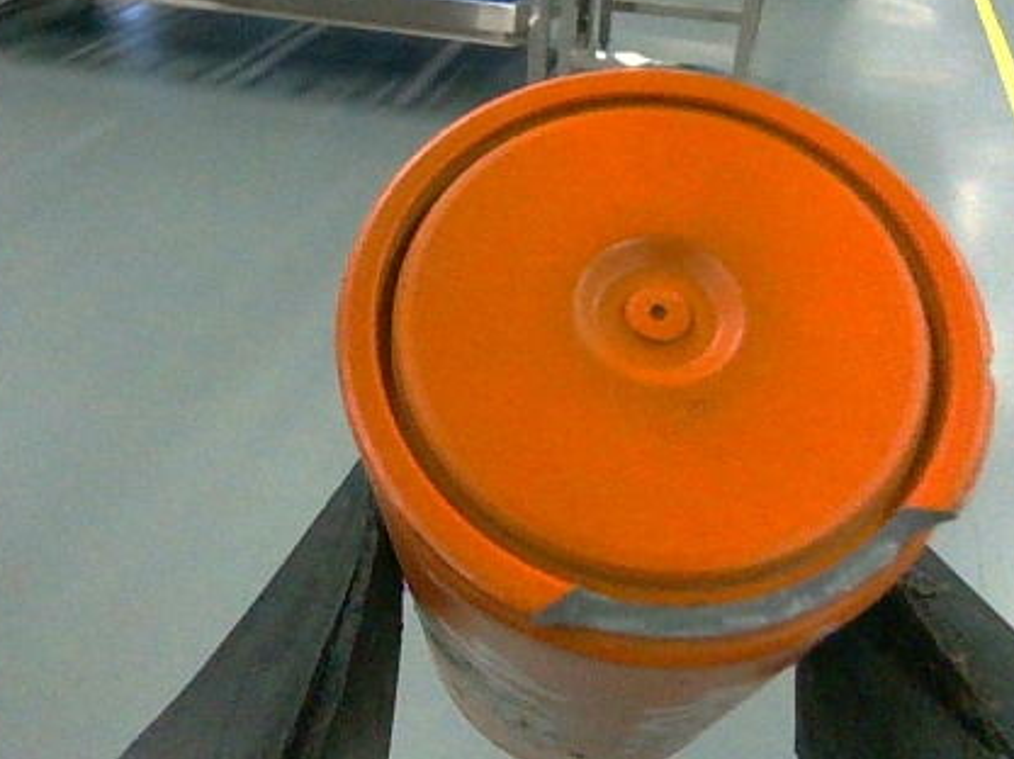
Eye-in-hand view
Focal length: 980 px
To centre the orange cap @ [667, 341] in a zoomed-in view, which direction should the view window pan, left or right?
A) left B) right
B
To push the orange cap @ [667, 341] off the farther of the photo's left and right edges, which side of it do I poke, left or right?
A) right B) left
A
